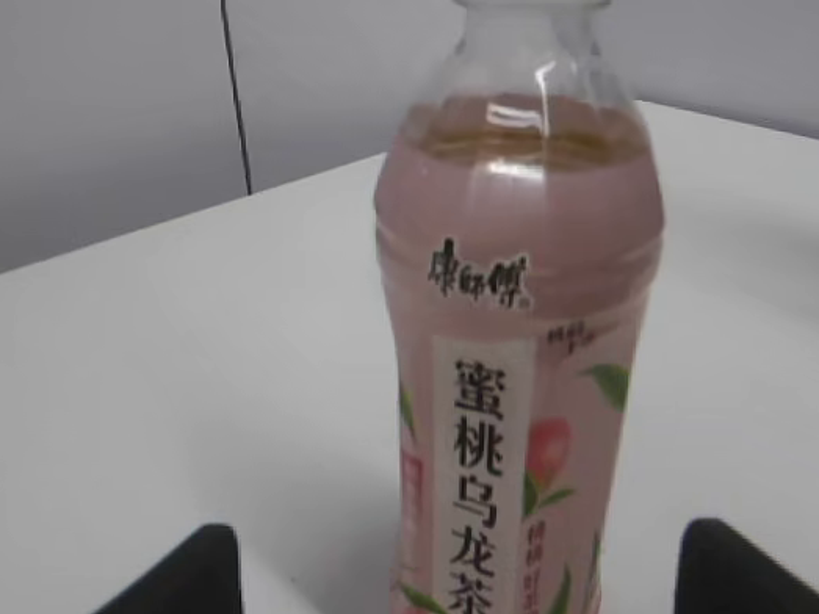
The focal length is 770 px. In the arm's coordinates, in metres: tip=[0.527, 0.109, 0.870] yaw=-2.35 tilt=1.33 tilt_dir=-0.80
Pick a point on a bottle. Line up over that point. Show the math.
Bottle: pixel (520, 212)
Spot straight below the gripper: below the picture
Offset right in the picture ≈ 0.010 m
Offset up in the picture ≈ 0.053 m
Picture right, in the arm's axes = (cos(yaw), sin(yaw)) = (cos(-2.35), sin(-2.35)) = (-0.703, -0.711)
Picture up, in the arm's axes = (-sin(yaw), cos(yaw)) = (0.711, -0.703)
Move = offset right × picture right + offset up × picture up = 0.010 × (-0.703, -0.711) + 0.053 × (0.711, -0.703) = (0.031, -0.044) m
New position = tip + move = (0.527, 0.109) + (0.031, -0.044) = (0.558, 0.065) m
Distance to move = √(0.031² + (-0.044)²) = 0.054 m
Lined up before moving (within 0.02 m)? 0.054 ≥ 0.02, so no
